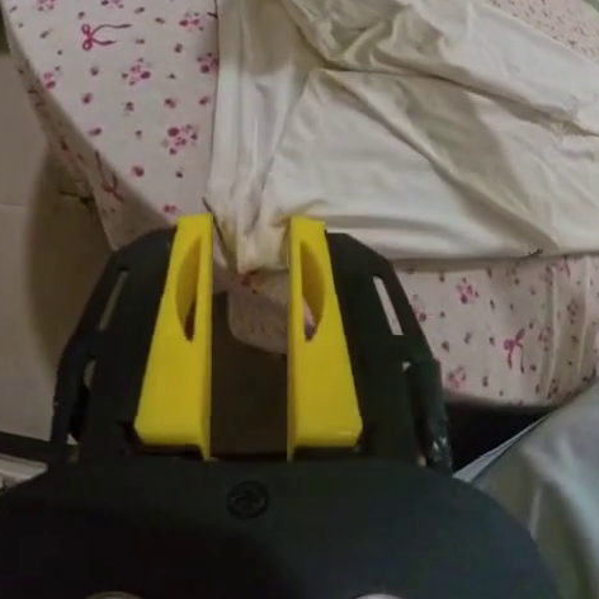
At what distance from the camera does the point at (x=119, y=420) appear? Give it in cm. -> 6.4 centimetres
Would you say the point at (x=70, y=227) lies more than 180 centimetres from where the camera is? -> no
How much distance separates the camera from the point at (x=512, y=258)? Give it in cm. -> 23.0 centimetres
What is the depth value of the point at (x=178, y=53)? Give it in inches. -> 6.3 inches
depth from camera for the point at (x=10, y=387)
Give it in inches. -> 28.2 inches
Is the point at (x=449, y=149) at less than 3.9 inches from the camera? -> no
